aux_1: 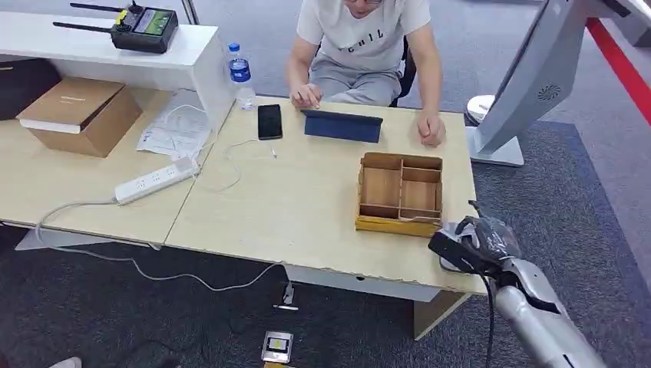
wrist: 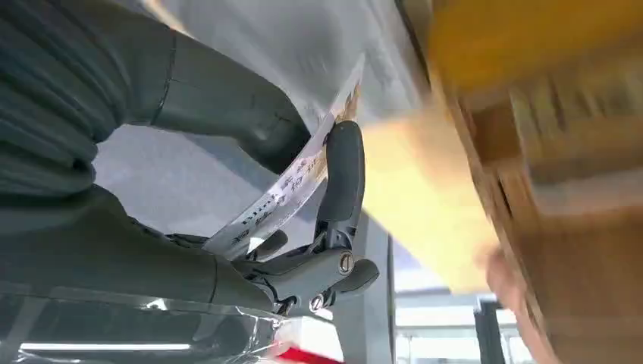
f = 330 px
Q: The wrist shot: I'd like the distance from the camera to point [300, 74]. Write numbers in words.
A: sixteen centimetres
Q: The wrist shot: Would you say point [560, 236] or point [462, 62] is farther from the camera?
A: point [560, 236]
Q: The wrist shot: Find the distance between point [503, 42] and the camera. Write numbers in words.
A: twelve centimetres
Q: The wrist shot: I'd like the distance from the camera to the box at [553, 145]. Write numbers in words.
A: eight centimetres
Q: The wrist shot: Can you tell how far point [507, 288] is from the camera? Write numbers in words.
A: thirty-seven centimetres
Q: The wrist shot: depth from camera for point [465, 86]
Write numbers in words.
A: twelve centimetres
